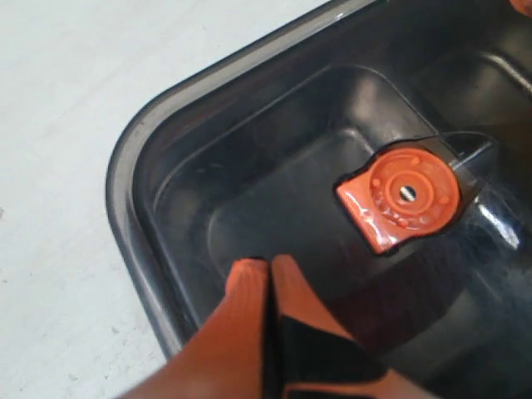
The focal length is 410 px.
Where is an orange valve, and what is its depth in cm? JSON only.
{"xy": [405, 199], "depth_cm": 13.7}
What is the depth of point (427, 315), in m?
0.184
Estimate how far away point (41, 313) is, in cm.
20.3
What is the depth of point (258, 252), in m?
0.200
